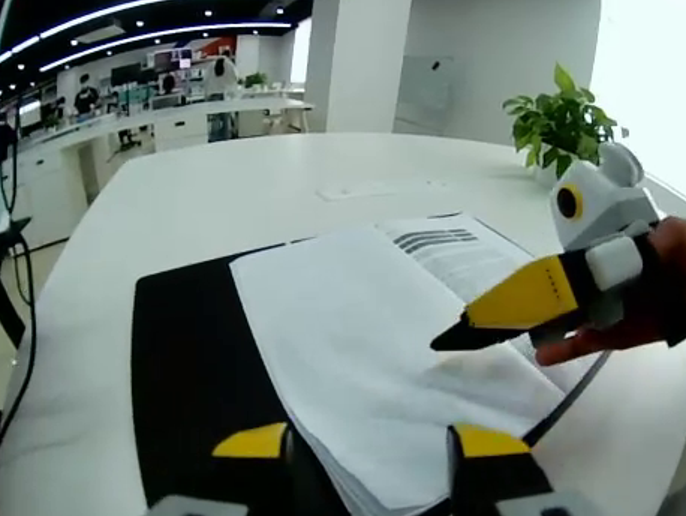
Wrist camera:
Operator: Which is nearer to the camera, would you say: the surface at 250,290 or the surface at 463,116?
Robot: The surface at 250,290
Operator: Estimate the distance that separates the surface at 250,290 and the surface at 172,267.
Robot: 111 mm
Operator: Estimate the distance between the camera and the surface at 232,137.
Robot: 4358 mm
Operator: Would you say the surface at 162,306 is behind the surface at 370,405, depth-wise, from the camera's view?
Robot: Yes
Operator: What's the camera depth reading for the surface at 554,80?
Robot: 710 mm
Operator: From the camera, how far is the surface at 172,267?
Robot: 323 mm
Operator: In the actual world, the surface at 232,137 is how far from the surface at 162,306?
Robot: 4750 mm
